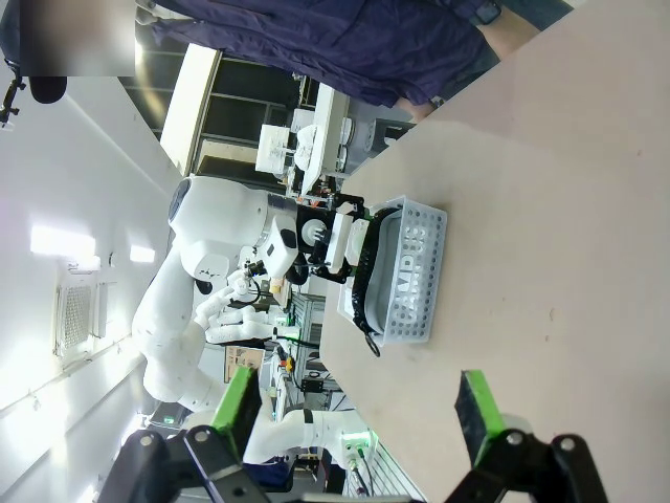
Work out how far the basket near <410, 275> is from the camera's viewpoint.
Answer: Roughly 54.8 centimeters
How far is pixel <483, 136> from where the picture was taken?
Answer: Roughly 45.7 centimeters
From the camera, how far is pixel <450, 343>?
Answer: Roughly 47.8 centimeters
